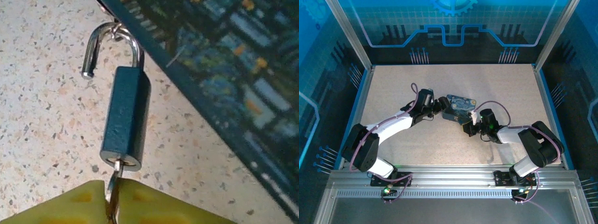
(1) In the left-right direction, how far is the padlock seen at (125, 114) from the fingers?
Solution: right 0.003 m
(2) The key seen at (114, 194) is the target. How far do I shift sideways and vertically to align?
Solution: right 0.000 m, up 0.009 m
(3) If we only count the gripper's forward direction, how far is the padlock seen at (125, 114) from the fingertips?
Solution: about 0.008 m
